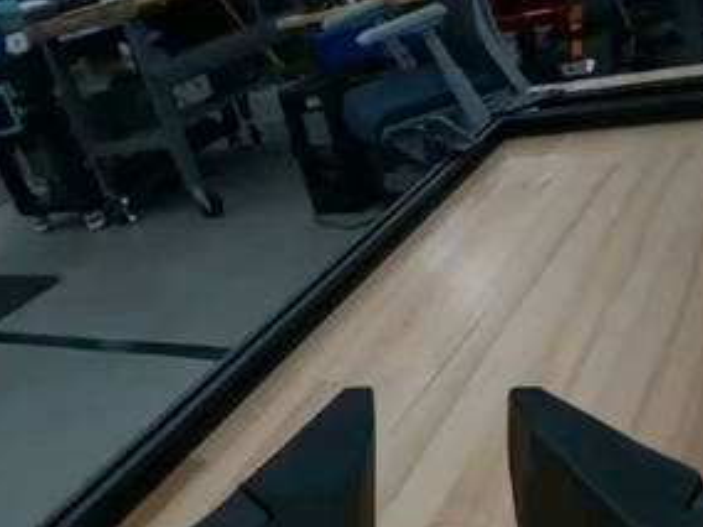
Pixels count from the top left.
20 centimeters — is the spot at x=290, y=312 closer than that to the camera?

no

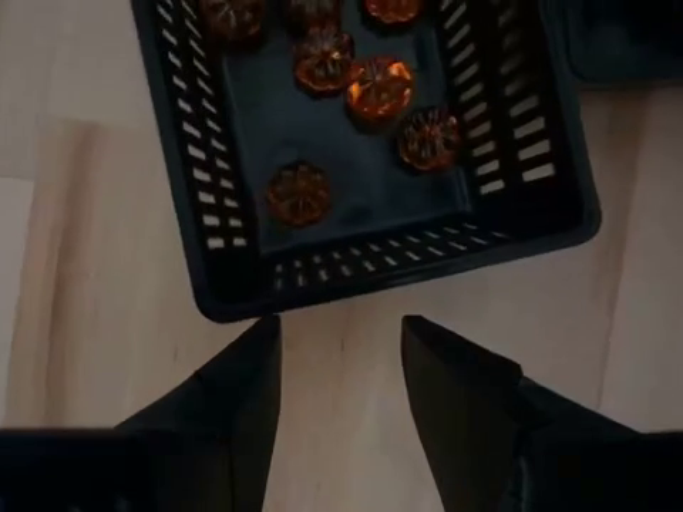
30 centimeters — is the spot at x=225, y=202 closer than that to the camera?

yes

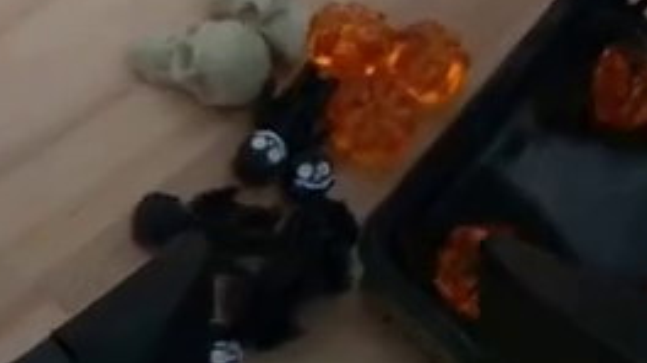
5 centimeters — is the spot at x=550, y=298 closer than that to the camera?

no

